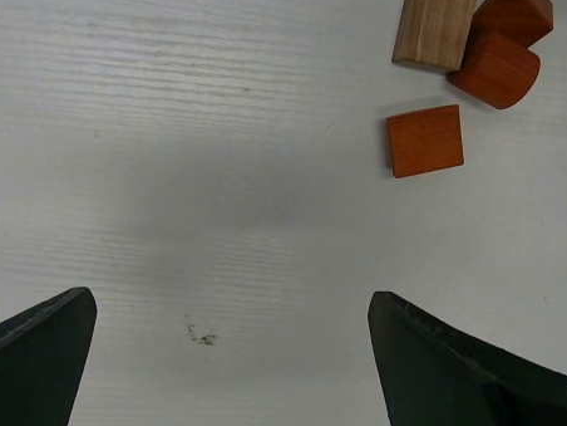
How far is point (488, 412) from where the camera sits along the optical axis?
7.7 cm

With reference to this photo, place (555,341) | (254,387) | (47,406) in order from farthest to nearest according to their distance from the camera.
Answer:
(555,341)
(254,387)
(47,406)

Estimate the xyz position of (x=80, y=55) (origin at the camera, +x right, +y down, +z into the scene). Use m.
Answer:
(-0.094, -0.073, 0.225)

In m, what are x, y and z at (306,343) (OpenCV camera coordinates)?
(0.013, 0.072, 0.269)

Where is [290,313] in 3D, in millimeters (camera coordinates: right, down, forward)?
(4, 54, 264)

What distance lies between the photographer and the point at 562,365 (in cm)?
30.1

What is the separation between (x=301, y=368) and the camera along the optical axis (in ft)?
0.89

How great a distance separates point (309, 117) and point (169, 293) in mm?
114

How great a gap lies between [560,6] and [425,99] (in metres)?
0.08

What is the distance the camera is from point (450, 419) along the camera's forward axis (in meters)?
0.09

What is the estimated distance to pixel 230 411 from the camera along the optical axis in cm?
26.7

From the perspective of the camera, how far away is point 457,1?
0.786ft

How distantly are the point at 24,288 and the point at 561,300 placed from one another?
0.30 meters

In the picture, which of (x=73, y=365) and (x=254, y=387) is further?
(x=254, y=387)

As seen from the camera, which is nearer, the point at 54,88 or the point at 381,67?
the point at 54,88

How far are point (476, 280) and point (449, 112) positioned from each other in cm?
9.8

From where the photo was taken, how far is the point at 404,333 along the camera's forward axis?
119mm

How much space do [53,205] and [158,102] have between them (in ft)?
0.24

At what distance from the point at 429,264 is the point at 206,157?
13.4 centimetres

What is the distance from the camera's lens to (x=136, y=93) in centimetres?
23.2

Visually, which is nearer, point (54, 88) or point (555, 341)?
point (54, 88)

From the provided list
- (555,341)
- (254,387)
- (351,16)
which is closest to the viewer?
(351,16)

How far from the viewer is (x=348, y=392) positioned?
0.28 metres
